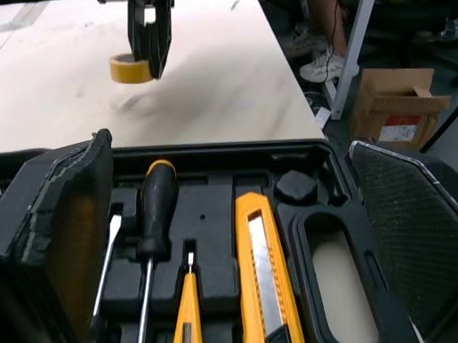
(1) Reading the photo left to right like a line of English text, do you come to the cardboard box at (400, 106) before or after the photo's centre?
[A] before
[B] after
Solution: [B] after
(2) A puck slides from the roll at (132, 67) horizontally toward the right border of the image. Will it go over the image's central vertical line?
[A] yes
[B] no
Solution: [A] yes
